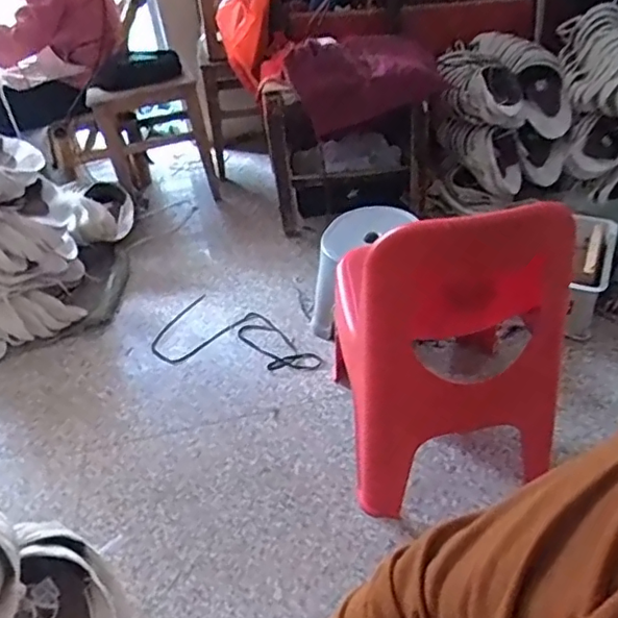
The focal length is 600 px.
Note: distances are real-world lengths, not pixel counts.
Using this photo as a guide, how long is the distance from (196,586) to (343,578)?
0.247 metres

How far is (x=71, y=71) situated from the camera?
1.839m

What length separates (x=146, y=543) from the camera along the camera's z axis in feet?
3.493

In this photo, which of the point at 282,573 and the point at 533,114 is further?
the point at 533,114

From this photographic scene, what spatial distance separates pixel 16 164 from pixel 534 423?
1284 mm

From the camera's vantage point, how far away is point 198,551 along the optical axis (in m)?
1.047

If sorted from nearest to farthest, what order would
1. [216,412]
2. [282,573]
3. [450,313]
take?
[450,313] < [282,573] < [216,412]

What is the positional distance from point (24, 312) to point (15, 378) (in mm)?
165

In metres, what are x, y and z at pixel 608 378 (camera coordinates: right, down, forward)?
(0.629, 0.147, 1.254)

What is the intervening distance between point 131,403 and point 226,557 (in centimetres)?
43.8

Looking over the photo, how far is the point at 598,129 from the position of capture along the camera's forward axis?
1.482 m

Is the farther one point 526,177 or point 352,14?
point 352,14

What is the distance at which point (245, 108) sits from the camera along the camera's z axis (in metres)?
1.965

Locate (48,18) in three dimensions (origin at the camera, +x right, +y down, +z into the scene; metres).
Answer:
(-0.752, -0.839, 1.719)

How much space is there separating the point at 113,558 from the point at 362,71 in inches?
49.09

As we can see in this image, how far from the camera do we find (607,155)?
1508 millimetres

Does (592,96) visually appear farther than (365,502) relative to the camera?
Yes

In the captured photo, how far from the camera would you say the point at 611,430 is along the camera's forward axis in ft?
3.856

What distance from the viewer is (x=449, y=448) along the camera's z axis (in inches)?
45.75

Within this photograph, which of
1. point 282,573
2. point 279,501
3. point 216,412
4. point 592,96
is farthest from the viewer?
point 592,96

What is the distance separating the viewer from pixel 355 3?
1.728m

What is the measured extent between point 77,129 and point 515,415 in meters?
1.786

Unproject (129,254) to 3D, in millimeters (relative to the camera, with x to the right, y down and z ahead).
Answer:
(-518, -157, 1721)
